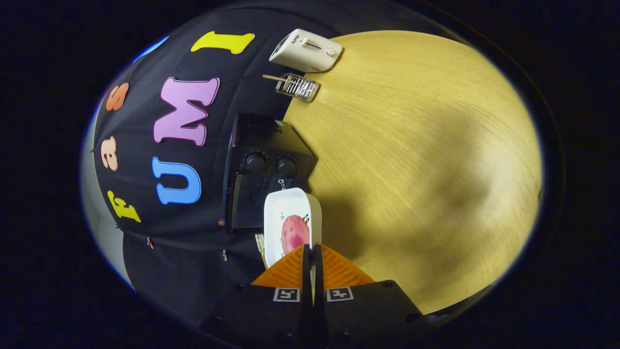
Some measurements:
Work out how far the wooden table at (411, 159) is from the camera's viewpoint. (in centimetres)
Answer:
About 18.0 centimetres.
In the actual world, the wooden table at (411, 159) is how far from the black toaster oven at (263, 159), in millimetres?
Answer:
About 244 millimetres.
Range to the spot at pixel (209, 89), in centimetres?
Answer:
About 45.5 centimetres.
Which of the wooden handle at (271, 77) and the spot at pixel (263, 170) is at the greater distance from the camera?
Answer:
The wooden handle at (271, 77).
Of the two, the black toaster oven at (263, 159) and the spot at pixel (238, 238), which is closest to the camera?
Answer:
The black toaster oven at (263, 159).
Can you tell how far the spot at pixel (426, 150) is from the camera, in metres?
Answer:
About 0.162 metres.
